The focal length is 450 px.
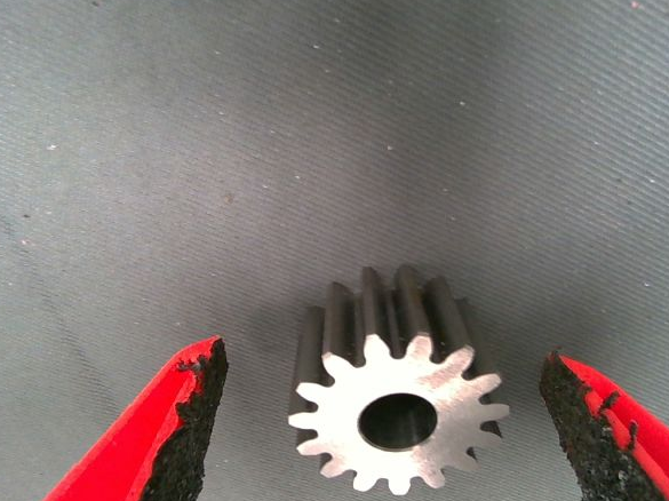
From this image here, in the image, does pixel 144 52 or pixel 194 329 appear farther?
pixel 194 329

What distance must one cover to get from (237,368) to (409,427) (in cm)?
4.6

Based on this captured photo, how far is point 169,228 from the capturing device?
0.10m

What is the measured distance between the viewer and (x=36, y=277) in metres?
0.10

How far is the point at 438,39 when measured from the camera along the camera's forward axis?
0.08 meters

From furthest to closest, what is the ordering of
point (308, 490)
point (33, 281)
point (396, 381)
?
point (308, 490), point (33, 281), point (396, 381)

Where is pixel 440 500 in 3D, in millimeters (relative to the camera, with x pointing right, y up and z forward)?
(33, -77, 134)

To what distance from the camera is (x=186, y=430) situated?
0.242 feet

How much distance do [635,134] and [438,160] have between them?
3.8 cm

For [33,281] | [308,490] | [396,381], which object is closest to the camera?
[396,381]

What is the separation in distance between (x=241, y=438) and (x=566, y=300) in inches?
3.61

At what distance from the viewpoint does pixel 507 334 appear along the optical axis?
107mm

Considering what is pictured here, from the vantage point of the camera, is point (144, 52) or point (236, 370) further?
point (236, 370)

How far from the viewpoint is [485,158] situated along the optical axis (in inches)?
3.44

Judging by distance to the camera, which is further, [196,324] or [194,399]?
[196,324]

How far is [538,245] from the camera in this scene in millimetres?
96

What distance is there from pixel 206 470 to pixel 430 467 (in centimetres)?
7.3

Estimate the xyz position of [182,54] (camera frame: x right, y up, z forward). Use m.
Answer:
(-0.027, 0.035, 0.080)

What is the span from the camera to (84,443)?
124 millimetres

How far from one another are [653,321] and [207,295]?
10.6 cm

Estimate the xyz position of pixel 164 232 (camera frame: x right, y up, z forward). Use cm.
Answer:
(-3.6, 0.4, 9.6)

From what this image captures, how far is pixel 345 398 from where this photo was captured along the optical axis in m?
0.08
